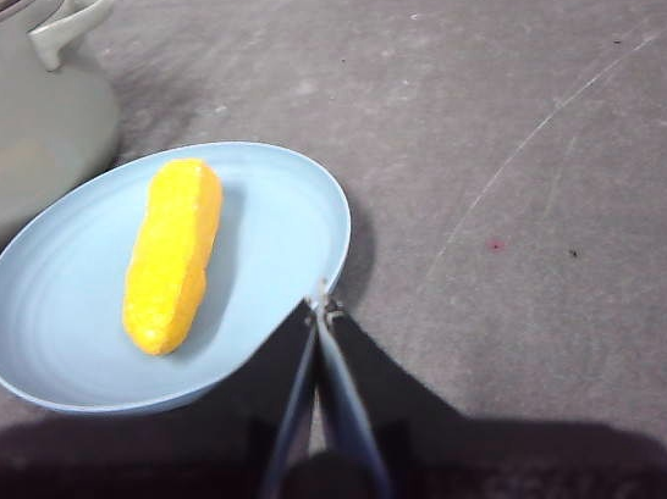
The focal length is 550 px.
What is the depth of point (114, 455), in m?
0.05
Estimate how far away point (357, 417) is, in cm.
8.2
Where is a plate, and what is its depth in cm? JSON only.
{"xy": [54, 304], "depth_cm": 30.4}
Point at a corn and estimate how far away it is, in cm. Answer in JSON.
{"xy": [171, 253], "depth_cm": 27.3}
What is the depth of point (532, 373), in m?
0.23
